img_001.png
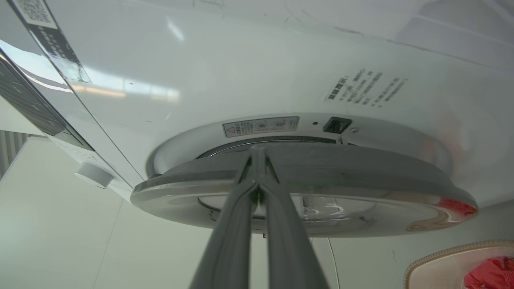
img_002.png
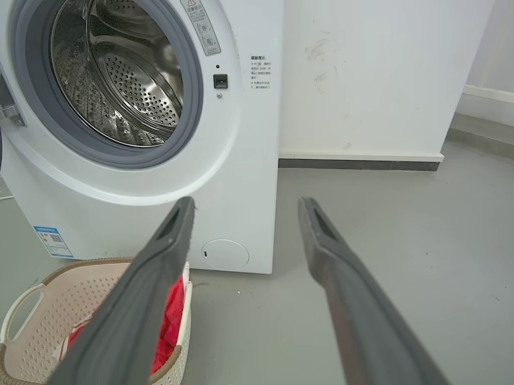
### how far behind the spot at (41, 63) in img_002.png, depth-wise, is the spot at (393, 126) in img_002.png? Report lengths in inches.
about 22.9 inches

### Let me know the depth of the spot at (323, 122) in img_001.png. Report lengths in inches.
about 8.2 inches

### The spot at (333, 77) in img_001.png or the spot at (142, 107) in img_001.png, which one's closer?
the spot at (333, 77) in img_001.png

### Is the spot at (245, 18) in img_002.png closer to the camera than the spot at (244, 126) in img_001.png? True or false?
false

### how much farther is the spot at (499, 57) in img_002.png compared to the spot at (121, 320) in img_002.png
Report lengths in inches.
about 46.8 inches

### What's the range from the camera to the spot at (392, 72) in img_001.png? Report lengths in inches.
about 5.5 inches

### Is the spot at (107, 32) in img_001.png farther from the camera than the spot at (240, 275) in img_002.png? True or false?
false

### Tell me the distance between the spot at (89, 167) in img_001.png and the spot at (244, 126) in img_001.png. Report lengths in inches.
about 11.1 inches

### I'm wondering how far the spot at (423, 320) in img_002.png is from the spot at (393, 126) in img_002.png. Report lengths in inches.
about 27.9 inches

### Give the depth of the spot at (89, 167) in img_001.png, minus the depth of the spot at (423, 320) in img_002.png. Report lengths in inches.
-11.5 inches

